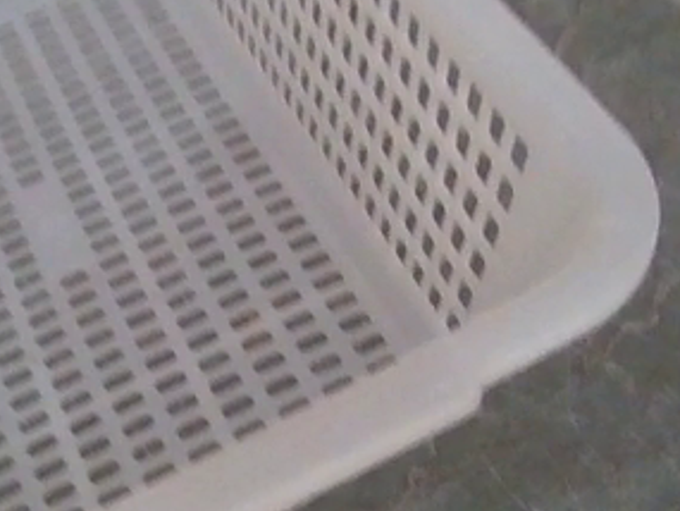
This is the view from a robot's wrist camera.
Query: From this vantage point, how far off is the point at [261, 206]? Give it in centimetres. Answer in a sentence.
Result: It's 34.3 centimeters away.
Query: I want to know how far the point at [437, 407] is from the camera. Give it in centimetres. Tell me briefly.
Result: Around 18.6 centimeters.
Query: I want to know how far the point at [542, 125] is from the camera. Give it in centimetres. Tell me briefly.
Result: Maybe 23.0 centimeters.
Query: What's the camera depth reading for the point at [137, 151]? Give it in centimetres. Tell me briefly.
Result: Around 36.4 centimeters.
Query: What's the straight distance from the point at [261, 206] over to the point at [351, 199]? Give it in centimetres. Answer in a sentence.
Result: It comes to 3.5 centimeters.
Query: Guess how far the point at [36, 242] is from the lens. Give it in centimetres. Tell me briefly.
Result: Around 34.3 centimeters.
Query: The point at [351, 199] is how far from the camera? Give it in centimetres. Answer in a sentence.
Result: It's roughly 32.9 centimeters from the lens.
